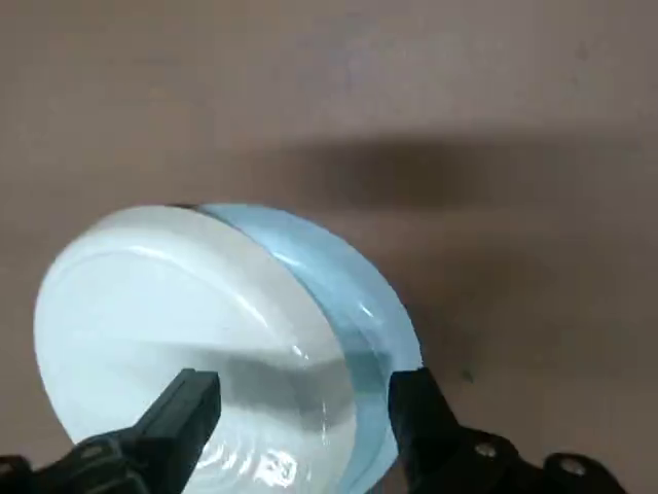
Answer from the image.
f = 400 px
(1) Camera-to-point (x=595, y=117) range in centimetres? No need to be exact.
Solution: 15
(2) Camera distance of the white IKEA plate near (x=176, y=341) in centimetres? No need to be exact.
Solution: 15
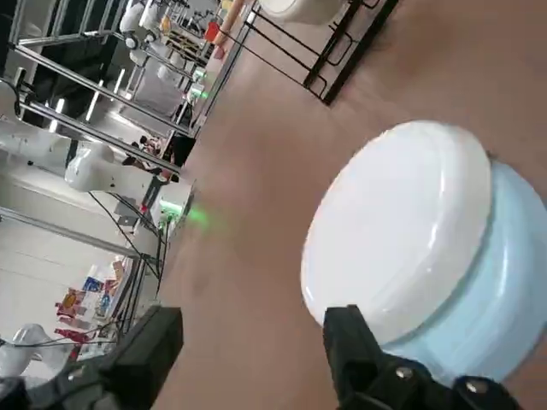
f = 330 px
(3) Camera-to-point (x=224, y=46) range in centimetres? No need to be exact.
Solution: 282
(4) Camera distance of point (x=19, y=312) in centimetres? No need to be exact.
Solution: 443
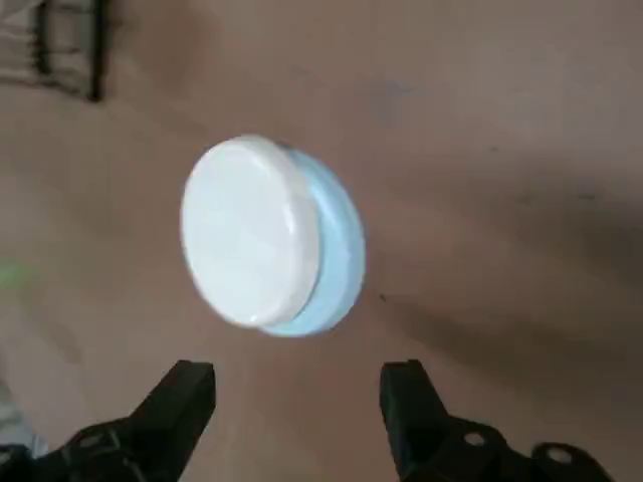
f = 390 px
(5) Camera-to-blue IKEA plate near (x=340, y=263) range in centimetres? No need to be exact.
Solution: 31
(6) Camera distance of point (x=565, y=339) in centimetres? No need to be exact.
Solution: 26
